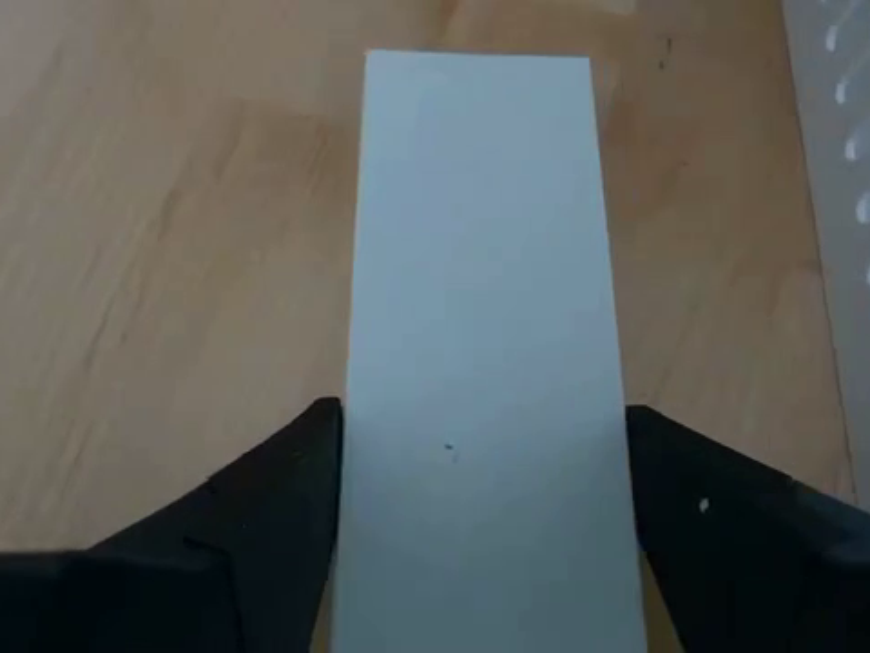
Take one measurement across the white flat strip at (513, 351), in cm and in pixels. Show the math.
Physical size ≈ 4.8 cm
Edges: (350, 351), (618, 351)
Size in pixels = 618 − 350 = 268 px
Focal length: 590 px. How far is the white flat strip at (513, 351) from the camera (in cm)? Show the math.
Depth = focal length × physical size ÷ size in pixels = 590 × 4.8 ÷ 268 = 10.6 cm
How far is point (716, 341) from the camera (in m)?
0.114
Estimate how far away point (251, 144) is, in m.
0.125
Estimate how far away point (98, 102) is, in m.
0.127
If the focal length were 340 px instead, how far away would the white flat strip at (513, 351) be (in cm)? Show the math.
Depth = focal length × physical size ÷ size in pixels = 340 × 4.8 ÷ 268 = 6.1 cm
